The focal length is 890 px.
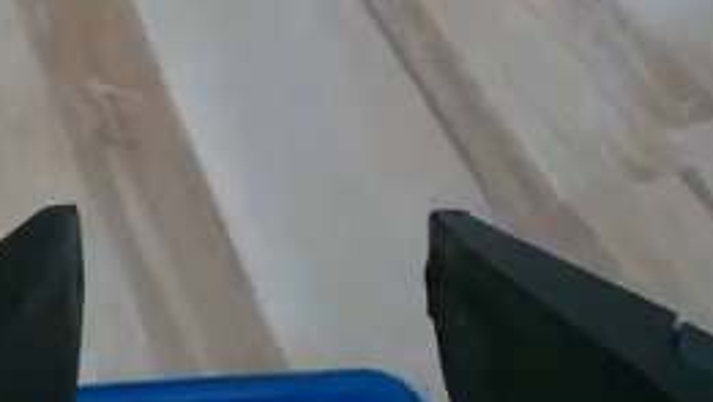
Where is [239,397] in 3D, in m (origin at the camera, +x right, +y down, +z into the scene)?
(-0.025, 0.042, 0.191)

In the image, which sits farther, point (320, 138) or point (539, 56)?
point (539, 56)

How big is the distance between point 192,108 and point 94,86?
2.8 cm

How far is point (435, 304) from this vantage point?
0.106m

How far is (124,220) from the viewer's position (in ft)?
0.704

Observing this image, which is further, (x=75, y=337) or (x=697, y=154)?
(x=697, y=154)

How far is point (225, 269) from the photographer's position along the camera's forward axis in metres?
0.215

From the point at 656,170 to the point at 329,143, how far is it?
0.297 feet

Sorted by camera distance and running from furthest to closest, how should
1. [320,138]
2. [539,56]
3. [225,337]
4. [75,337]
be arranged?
[539,56], [320,138], [225,337], [75,337]

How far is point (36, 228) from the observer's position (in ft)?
0.305

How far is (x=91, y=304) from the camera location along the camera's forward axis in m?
0.201

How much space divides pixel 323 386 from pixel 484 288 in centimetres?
11.1

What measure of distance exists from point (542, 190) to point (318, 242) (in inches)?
2.55

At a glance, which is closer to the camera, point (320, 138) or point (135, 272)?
point (135, 272)

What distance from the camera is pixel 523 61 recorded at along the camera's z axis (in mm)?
276

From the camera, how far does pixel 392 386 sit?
201 mm

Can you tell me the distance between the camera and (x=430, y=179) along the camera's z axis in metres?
0.243

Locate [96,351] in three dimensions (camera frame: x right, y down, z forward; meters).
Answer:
(-0.058, 0.034, 0.195)

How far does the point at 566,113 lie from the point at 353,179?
0.228 feet

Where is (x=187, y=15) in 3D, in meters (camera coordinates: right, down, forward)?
(-0.050, -0.056, 0.257)

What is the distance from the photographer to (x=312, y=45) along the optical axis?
10.28 inches

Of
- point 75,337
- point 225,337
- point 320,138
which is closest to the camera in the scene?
point 75,337

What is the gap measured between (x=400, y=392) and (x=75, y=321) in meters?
0.115
